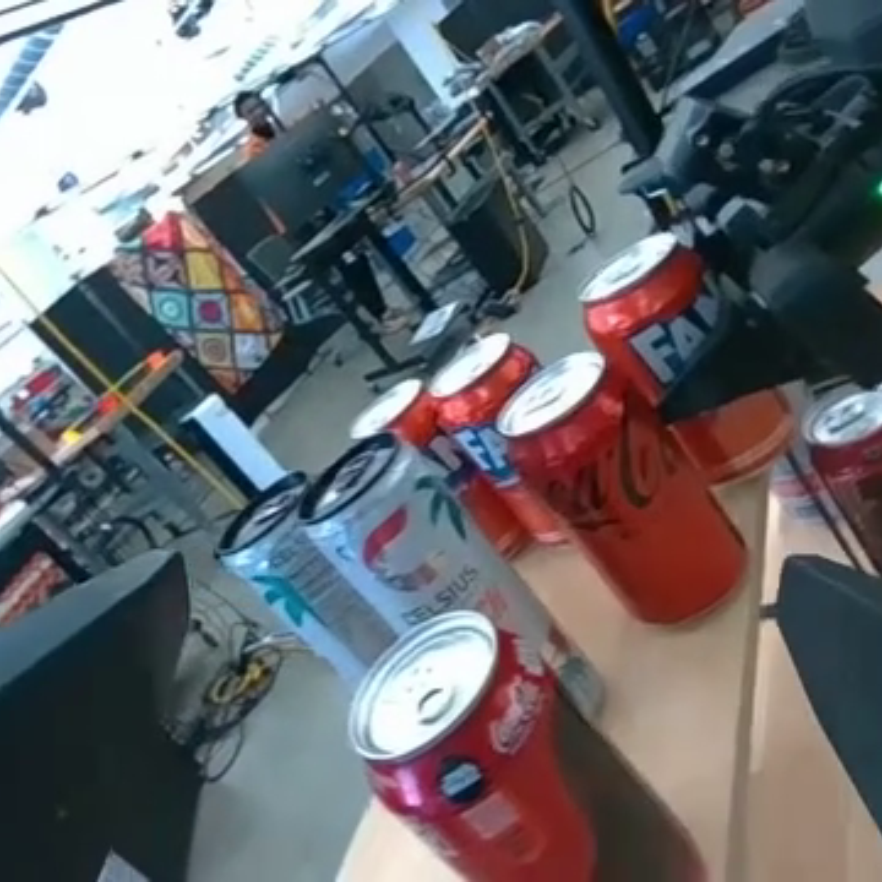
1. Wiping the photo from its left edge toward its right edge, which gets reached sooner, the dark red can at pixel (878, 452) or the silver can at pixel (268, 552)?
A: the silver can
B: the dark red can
A
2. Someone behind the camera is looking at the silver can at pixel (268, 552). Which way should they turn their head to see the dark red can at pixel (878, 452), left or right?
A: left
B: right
B
